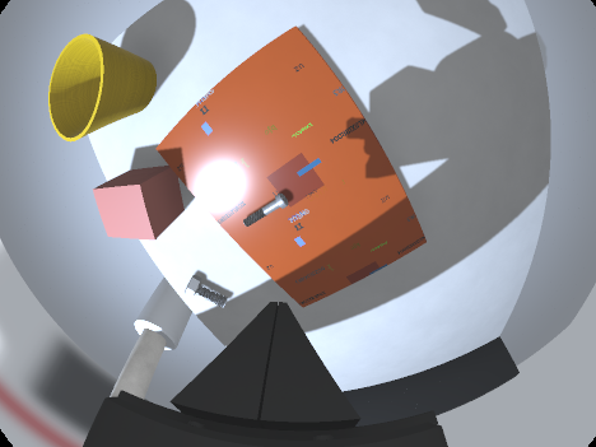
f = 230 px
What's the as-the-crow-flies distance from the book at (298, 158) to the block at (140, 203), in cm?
13.4

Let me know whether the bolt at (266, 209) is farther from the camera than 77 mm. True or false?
True

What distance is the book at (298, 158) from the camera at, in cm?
17.9

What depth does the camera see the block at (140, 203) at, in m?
0.150

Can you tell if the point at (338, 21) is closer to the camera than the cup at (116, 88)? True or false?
False

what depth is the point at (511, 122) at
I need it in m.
0.154

